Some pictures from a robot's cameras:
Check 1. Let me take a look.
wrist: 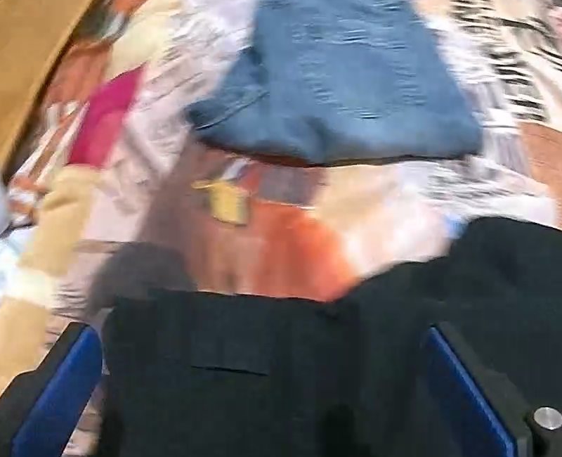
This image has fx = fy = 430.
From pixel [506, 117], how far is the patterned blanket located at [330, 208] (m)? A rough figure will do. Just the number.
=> 0.20
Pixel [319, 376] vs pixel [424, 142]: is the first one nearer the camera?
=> yes
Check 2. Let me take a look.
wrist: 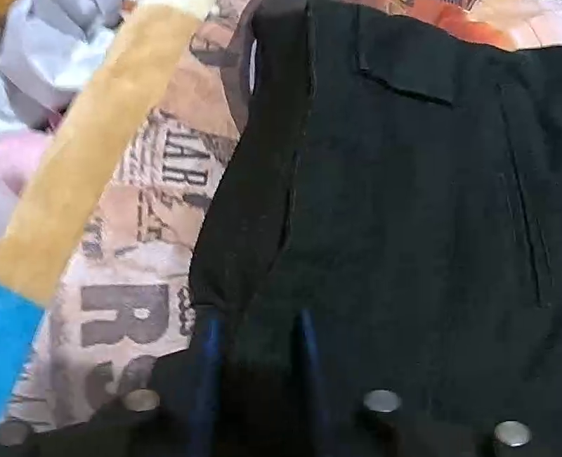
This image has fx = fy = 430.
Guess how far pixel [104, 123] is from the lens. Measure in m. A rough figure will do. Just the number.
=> 0.14
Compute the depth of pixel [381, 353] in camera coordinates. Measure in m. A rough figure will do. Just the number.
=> 0.11
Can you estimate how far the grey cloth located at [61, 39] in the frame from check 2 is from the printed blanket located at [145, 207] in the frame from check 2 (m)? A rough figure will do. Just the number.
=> 0.21
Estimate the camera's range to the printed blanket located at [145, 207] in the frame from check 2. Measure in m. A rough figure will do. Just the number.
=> 0.14
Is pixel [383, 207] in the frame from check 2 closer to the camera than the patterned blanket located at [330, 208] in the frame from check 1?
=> yes
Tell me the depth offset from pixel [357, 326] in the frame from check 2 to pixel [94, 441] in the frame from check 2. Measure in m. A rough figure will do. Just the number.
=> -0.05
